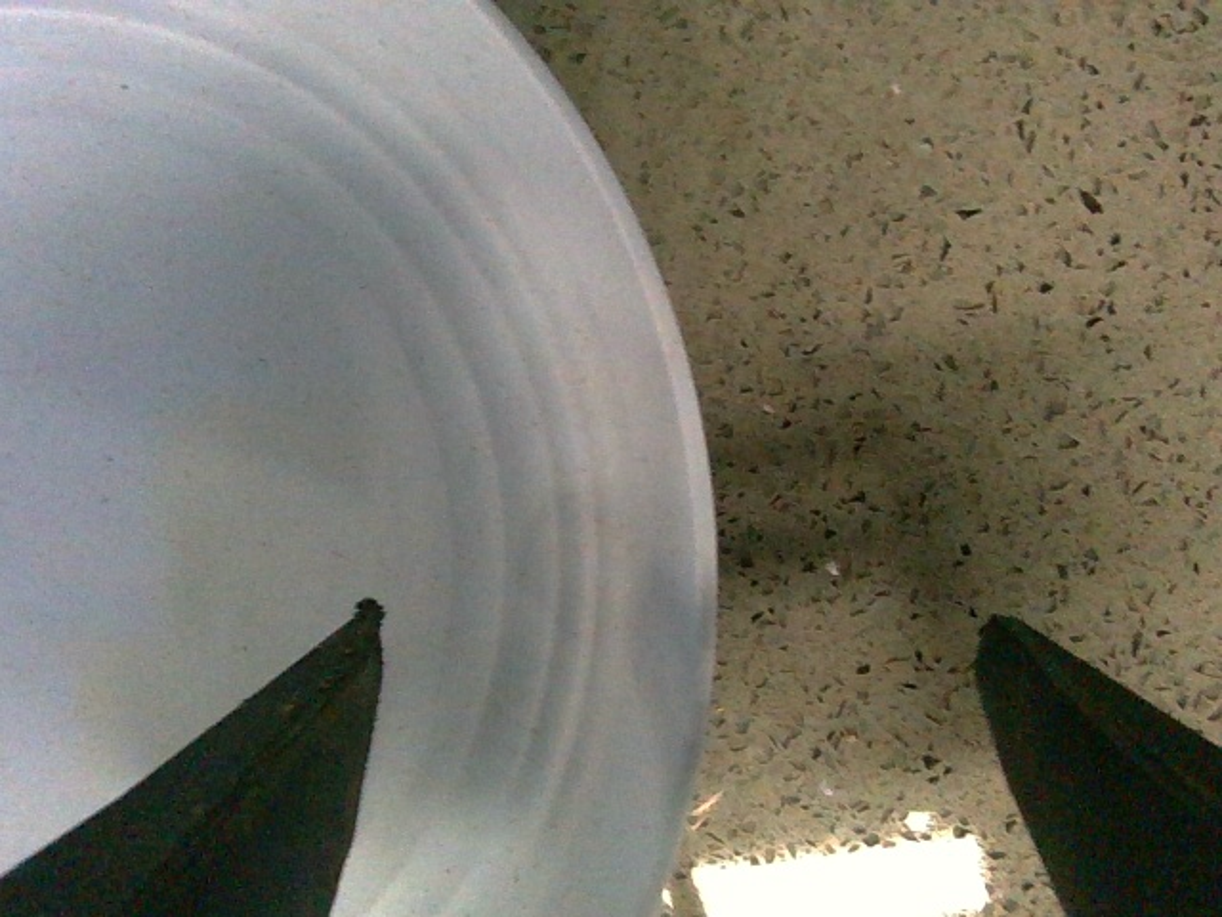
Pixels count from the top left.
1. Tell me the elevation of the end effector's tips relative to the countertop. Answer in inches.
about 0.8 inches
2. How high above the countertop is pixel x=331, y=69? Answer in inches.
about 0.7 inches
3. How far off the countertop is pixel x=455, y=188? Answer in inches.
about 0.6 inches
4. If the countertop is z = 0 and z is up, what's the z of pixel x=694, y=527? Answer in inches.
about 0.9 inches
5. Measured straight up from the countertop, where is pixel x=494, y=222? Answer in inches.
about 0.6 inches
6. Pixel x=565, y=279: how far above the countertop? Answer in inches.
about 0.7 inches
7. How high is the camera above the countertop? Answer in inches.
about 4.8 inches
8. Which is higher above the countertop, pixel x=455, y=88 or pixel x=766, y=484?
pixel x=455, y=88
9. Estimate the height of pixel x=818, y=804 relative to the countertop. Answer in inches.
about 0.0 inches
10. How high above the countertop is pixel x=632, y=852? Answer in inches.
about 0.8 inches
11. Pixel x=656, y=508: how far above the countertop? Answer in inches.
about 0.8 inches
